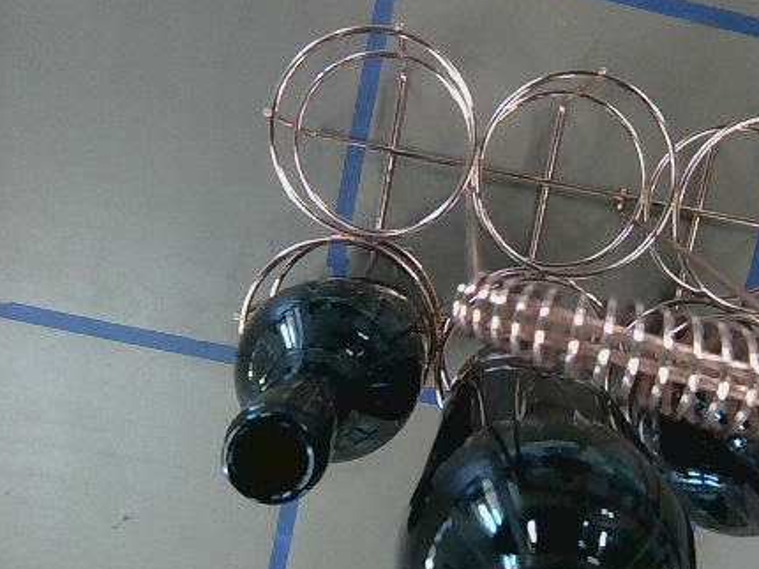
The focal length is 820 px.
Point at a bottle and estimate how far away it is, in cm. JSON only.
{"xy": [329, 366], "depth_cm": 27.4}
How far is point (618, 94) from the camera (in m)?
0.45
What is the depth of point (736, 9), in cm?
44.4
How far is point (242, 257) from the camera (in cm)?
45.7
